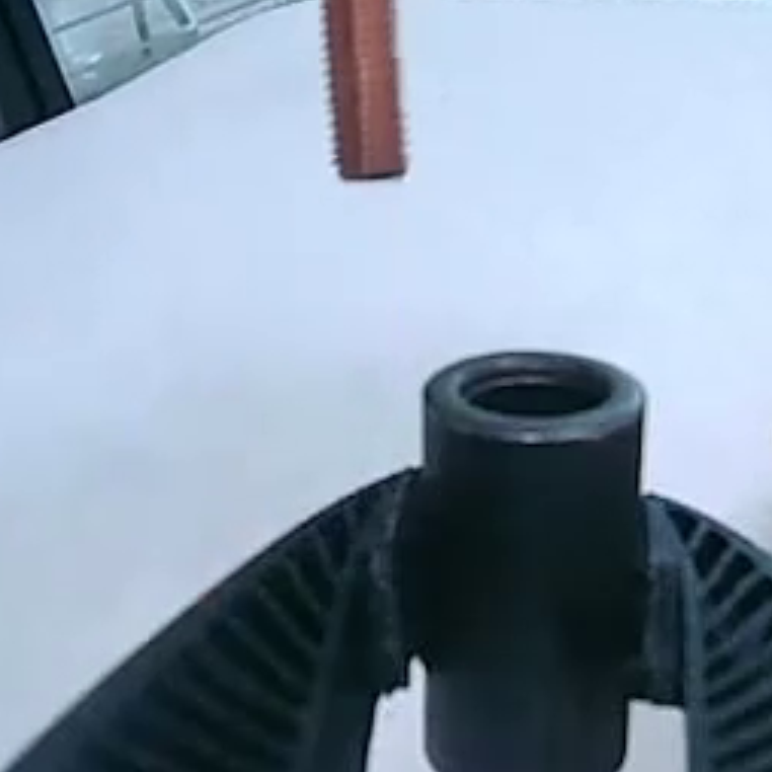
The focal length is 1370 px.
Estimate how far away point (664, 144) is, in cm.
40.4
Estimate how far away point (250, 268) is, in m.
0.387
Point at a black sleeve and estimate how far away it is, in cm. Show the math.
Location: (530, 454)
Endpoints: (408, 579), (645, 579)
Size in pixels = 645 - 408 = 237 px
Physical size ≈ 2.0 cm
Depth = focal length * physical size / size in pixels = 1370 * 2.0 / 237 = 11.6 cm
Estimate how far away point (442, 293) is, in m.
0.344
